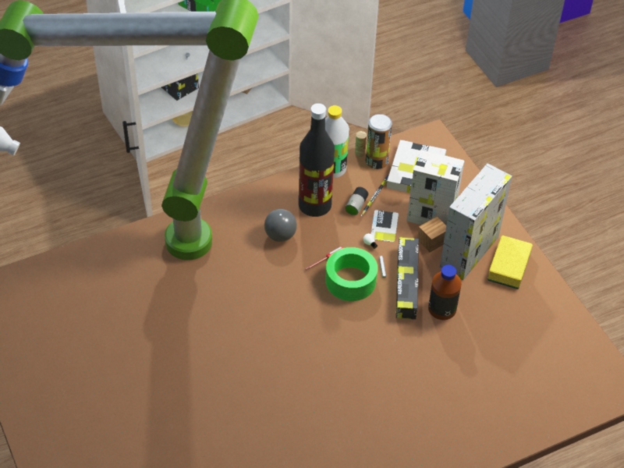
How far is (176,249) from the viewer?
8.640 feet

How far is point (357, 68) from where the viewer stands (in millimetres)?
3727

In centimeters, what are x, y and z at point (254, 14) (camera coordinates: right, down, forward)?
(-10.3, -39.5, 219.1)

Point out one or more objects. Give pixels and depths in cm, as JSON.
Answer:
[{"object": "can", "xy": [378, 141], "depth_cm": 276.7}, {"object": "pen", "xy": [375, 195], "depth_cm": 278.1}]

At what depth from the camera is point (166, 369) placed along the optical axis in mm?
2472

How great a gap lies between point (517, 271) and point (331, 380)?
47.9 cm

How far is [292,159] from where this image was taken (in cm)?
381.0

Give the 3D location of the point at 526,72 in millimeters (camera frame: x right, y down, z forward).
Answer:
(717, -537, 4058)

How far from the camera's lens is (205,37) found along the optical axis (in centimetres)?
218.4

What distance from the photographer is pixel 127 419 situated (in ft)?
7.857

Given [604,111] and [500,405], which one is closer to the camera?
[500,405]

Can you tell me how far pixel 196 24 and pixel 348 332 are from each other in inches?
29.11

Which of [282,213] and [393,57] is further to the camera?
[393,57]

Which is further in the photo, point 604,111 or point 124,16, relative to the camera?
point 604,111

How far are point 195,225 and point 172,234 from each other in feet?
0.246

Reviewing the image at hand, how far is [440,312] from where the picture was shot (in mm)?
2548

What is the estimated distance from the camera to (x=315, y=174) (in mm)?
2637

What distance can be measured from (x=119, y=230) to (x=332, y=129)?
1.723ft
